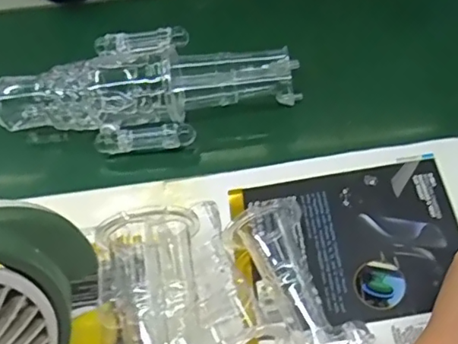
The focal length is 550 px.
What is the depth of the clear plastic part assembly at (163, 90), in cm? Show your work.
Edges: (0, 100), (299, 67)
Physical size ≈ 31.8 cm
Size in pixels = √((299 - 0)² + (100 - 67)²) = 301 px
Depth = focal length × physical size / size in pixels = 550 × 31.8 / 301 = 58.1 cm
